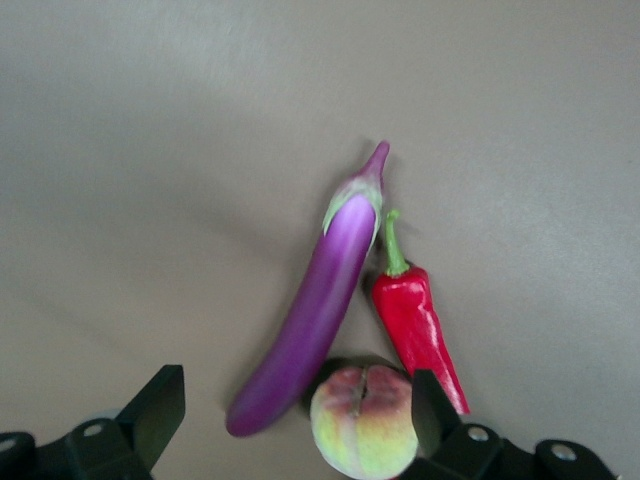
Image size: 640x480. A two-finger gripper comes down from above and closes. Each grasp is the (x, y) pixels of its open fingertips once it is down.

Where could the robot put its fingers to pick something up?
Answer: [[365, 320], [445, 297]]

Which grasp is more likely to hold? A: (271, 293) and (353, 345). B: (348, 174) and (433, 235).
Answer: A

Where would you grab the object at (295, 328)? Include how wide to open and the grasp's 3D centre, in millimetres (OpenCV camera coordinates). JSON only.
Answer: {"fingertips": [[284, 284], [356, 320]], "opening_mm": 60, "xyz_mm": [-2, 44, 295]}

